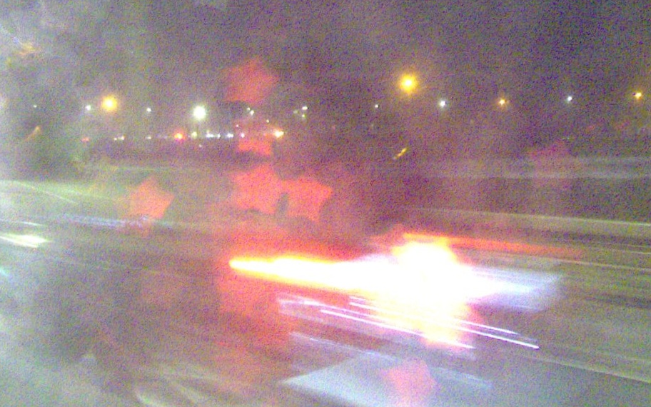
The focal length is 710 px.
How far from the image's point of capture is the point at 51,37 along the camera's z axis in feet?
8.99

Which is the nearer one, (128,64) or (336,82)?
(128,64)

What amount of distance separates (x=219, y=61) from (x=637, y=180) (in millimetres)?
13578

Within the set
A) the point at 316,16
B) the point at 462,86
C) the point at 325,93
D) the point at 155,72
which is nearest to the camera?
the point at 155,72

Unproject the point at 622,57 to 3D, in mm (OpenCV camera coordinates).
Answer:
(5461, -2633, 13146)

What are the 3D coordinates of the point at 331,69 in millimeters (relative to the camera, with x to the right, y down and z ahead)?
(151, -3826, 20640)

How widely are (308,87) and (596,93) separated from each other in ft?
39.8

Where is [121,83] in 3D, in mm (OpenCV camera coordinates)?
(-2973, -1701, 10144)

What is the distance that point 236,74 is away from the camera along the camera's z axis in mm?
21229

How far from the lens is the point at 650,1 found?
10.9m

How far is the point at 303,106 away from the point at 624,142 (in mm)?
12138

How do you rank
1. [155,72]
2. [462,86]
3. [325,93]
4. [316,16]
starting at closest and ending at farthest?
[155,72]
[462,86]
[325,93]
[316,16]

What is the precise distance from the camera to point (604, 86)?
1073cm

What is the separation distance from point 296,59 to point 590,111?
12.9m

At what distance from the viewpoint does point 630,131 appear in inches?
421

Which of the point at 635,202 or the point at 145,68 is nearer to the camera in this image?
the point at 145,68

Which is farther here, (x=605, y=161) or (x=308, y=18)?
(x=308, y=18)

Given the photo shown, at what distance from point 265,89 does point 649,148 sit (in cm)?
1271

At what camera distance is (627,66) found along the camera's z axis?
13226 millimetres

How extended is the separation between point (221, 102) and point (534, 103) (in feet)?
44.5

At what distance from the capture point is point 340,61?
21012 mm

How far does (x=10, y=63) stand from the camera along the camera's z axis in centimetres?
2952

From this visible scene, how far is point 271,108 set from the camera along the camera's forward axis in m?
20.1
